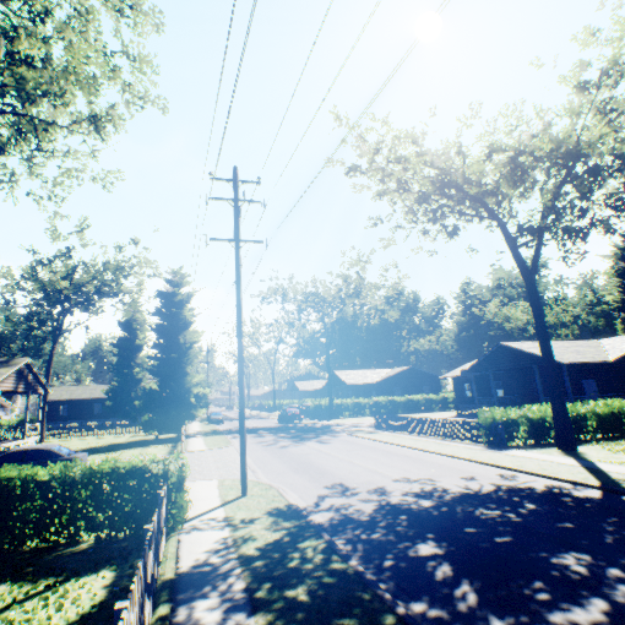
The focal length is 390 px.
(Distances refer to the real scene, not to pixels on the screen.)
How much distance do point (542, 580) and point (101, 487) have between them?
8992 millimetres

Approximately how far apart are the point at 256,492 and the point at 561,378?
3310 cm

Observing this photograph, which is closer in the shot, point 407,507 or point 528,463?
point 407,507

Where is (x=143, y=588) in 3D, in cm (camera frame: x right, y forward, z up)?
(-214, 490, -347)

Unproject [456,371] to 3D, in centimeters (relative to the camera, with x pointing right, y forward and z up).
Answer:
(1729, 4993, -717)

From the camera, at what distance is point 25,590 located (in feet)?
22.4

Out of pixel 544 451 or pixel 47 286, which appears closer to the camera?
pixel 544 451

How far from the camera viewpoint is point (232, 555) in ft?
26.0

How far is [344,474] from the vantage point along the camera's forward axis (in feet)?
52.1

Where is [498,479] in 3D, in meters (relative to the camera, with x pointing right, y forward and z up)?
(6.26, 14.25, -5.70)

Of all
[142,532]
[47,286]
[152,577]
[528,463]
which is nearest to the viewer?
[152,577]

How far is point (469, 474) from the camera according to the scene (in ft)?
49.8

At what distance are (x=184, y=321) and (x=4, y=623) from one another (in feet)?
103

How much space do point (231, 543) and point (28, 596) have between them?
147 inches

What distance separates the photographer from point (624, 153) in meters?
17.0

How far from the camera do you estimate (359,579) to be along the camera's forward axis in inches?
269

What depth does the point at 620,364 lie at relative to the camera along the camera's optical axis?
105 feet

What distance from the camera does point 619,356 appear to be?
31.5 metres

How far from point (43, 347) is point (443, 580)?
86276 mm

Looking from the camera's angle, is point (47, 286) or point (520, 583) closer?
point (520, 583)

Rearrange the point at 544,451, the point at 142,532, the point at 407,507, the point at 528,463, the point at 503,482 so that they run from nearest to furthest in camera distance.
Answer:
the point at 142,532 < the point at 407,507 < the point at 503,482 < the point at 528,463 < the point at 544,451

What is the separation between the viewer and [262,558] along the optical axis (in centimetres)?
777

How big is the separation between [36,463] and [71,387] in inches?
2270
